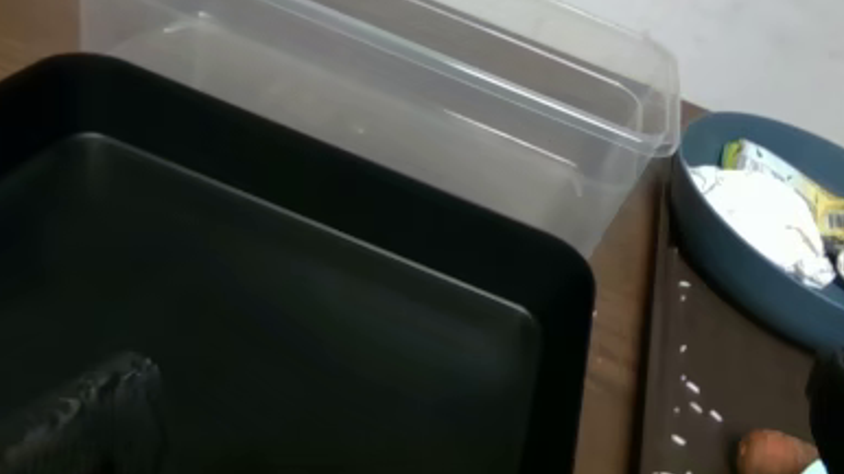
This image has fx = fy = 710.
my fingertips and the blue plate at (825, 320): how far apart? Tell me briefly. -> Distance is 13.0 inches.
